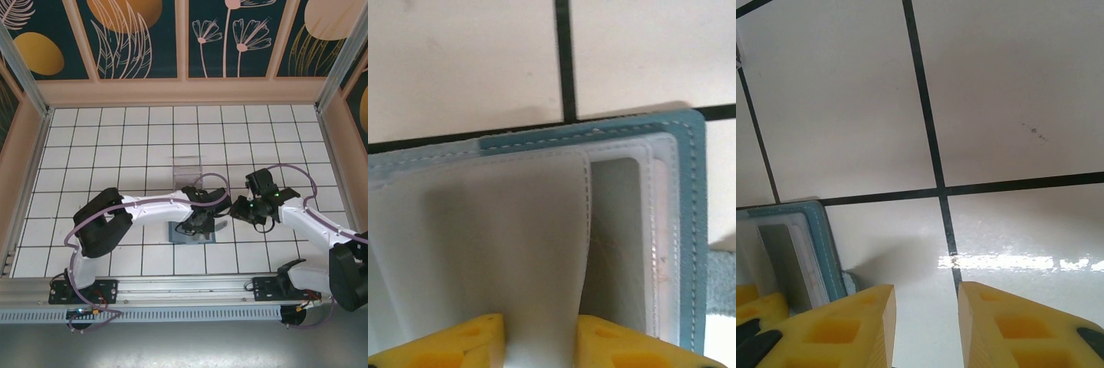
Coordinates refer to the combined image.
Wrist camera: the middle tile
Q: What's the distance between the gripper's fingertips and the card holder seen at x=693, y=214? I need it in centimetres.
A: 5.3
